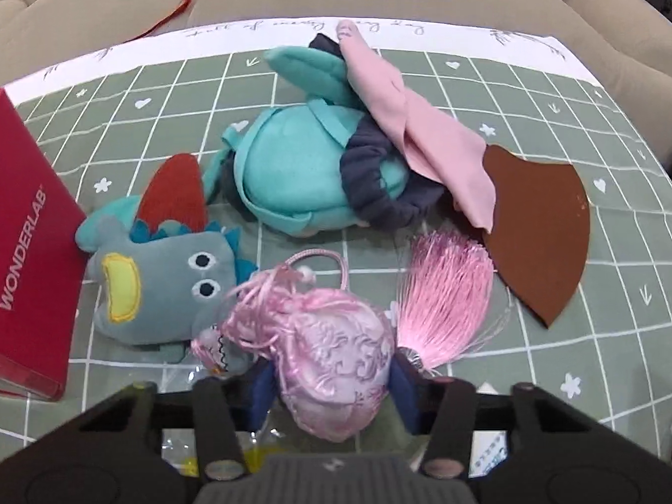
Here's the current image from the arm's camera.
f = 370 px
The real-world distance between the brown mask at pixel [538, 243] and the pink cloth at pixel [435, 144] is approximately 8.8 cm.
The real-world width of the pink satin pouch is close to 4.1 cm.
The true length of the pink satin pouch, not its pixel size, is 6.4 cm.
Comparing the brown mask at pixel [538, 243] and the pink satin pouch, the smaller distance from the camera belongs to the pink satin pouch.
